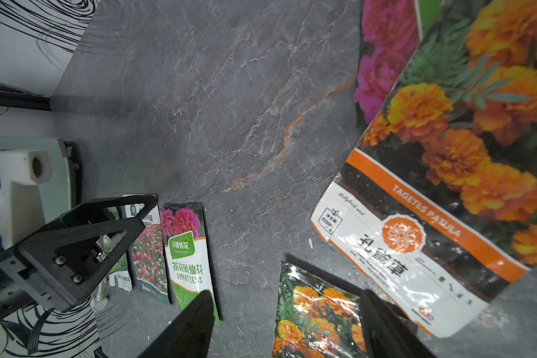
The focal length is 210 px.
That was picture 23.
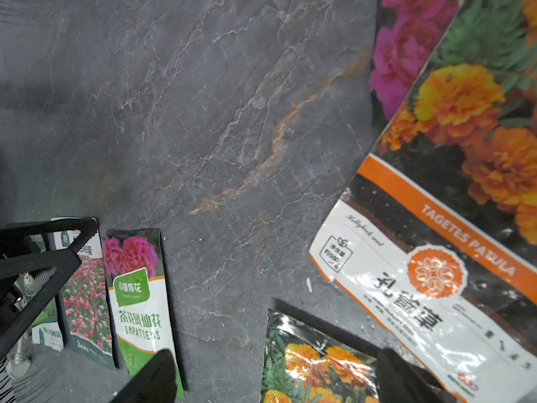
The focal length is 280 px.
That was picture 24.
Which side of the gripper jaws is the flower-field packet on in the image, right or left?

right

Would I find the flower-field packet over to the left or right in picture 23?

right

